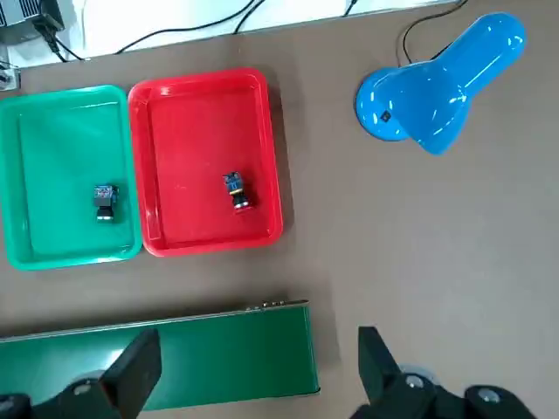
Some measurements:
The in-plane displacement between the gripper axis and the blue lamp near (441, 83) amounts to 17 cm to the right and 16 cm up.
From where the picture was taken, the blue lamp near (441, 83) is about 34 cm away.
